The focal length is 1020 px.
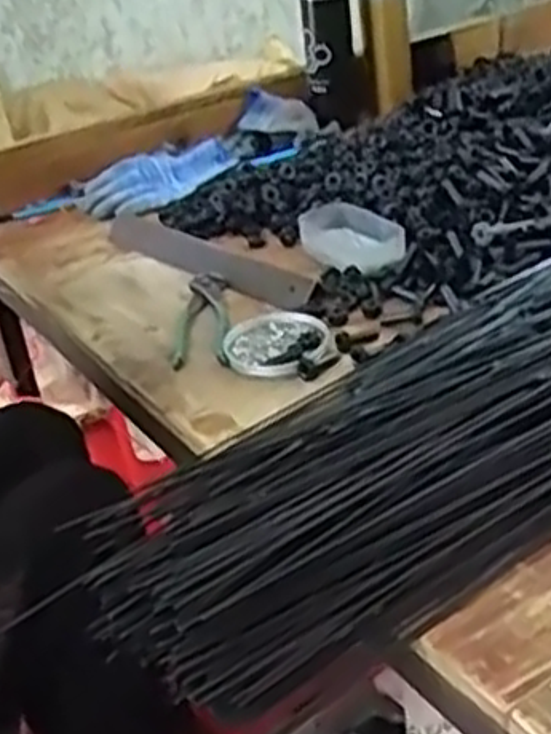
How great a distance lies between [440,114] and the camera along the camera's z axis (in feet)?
3.947

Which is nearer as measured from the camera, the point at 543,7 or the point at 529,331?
the point at 529,331

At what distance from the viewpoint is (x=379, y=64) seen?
1.314m

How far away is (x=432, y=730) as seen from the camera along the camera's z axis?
99.3 centimetres

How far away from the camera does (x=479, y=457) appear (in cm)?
64.6

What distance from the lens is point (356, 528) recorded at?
62.0cm

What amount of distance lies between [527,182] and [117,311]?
17.06 inches

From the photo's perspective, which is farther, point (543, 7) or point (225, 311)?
point (543, 7)

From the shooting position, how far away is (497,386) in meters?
0.688

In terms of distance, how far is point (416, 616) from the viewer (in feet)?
1.945

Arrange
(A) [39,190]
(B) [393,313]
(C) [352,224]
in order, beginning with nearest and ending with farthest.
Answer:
(B) [393,313] < (C) [352,224] < (A) [39,190]

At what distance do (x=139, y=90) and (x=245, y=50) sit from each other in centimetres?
29.2

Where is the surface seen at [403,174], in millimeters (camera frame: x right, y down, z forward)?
(132, -199, 1050)

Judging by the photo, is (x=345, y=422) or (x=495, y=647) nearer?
(x=495, y=647)

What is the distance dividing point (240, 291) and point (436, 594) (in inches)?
17.08

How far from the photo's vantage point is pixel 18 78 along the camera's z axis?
261.4cm

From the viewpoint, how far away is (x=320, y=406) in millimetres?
755

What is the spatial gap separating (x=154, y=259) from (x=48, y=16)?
5.470ft

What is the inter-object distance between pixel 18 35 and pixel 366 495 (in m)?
2.181

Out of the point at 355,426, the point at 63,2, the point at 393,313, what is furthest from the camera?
the point at 63,2

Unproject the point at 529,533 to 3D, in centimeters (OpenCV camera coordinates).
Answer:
(15.6, 10.2, 62.9)

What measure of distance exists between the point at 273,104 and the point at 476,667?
887 millimetres

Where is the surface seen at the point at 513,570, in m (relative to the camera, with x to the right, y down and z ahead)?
(0.143, 0.122, 0.615)
